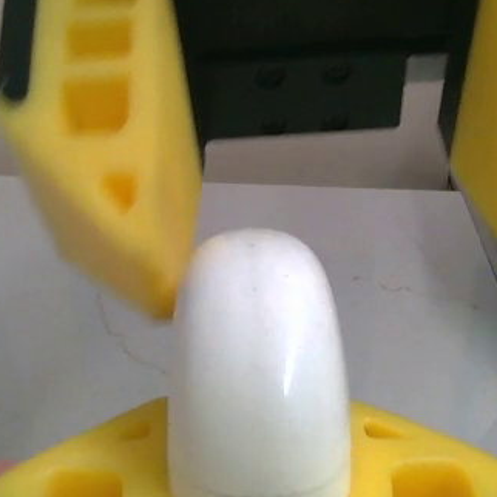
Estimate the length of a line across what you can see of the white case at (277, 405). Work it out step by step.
True span ≈ 1.9 cm
Opposite edges: (169, 405), (349, 405)
Span in pixels = 349 - 169 = 180 px
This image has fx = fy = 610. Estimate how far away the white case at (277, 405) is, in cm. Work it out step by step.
Depth = focal length · true span / span in pixels = 610 · 1.9 / 180 = 6.4 cm
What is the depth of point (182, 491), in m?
0.06
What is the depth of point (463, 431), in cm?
34.4
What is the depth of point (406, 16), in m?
0.14
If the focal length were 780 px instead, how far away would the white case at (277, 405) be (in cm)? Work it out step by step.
Depth = focal length · true span / span in pixels = 780 · 1.9 / 180 = 8.2 cm
